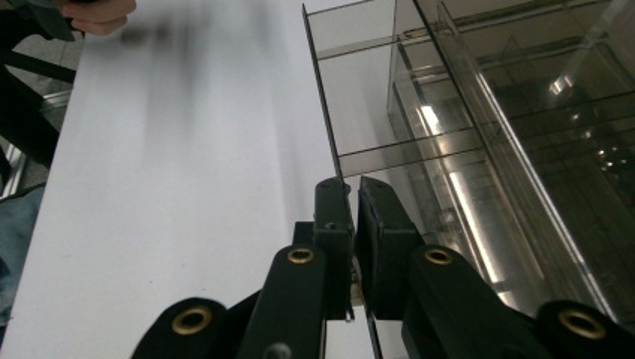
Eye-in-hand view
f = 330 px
- measured distance the spot at 174,196 to the spot at 116,302 (cm): 7.7
- estimated depth of the spot at 116,302 (cm): 20.7
- less depth (the spot at 77,106 vs the spot at 190,253): spot at 190,253
- straight-line distance the spot at 244,222 to the spot at 141,252 (cm): 7.4
- d(the spot at 190,253, the spot at 36,114) (cm): 41.5
- the spot at 36,114 camera distance (cm): 45.3
- sensor-to-spot at 141,252 distance (cm): 22.1
